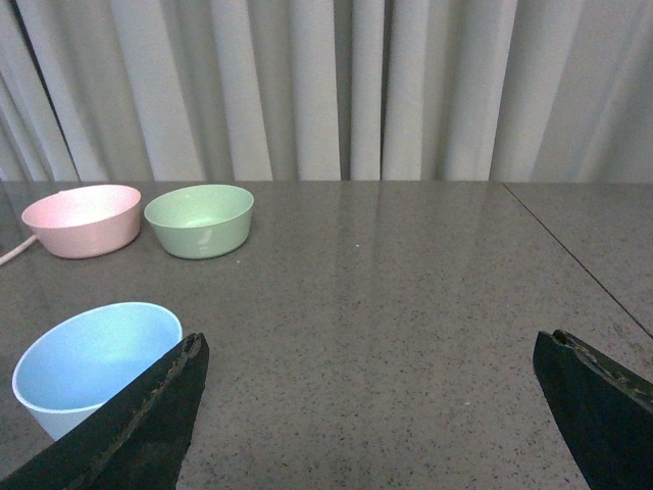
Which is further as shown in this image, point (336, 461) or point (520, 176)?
point (520, 176)

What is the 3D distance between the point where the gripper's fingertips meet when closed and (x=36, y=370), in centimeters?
19.6

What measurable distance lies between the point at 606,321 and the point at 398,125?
384 mm

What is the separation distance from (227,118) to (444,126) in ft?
1.104

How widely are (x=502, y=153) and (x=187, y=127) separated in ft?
1.619

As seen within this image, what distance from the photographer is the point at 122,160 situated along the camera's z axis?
673mm

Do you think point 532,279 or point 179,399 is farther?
point 532,279

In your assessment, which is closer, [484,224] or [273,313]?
[273,313]

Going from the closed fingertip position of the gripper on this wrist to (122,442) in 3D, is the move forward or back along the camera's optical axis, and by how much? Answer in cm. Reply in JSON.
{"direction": "back", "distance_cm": 3.5}

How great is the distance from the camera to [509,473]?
233 millimetres

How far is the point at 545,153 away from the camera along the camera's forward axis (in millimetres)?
644

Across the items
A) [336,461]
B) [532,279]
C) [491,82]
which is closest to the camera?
[336,461]

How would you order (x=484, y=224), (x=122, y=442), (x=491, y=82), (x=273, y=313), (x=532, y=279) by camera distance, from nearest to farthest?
(x=122, y=442) → (x=273, y=313) → (x=532, y=279) → (x=484, y=224) → (x=491, y=82)

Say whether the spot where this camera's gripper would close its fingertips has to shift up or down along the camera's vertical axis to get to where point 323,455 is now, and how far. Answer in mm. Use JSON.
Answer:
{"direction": "down", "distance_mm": 102}

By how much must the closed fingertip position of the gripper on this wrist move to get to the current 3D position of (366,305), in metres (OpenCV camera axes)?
(0.028, 0.028, 0.269)

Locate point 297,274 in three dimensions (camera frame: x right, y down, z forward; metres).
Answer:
(-0.030, 0.025, 0.416)

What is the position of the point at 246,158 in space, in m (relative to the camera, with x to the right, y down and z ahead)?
(-0.128, -0.145, 0.646)

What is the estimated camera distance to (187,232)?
405mm

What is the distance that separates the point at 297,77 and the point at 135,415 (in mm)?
579

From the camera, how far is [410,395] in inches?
11.06

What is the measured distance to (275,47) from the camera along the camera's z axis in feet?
1.885

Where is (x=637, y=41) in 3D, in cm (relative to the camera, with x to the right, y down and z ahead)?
(42.9, -28.8, 55.7)

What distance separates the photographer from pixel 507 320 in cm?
35.1

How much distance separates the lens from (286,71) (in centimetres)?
59.3

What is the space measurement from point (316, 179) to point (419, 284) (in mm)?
315

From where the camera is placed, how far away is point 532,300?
1.229 ft

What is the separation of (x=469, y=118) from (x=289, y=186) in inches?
11.31
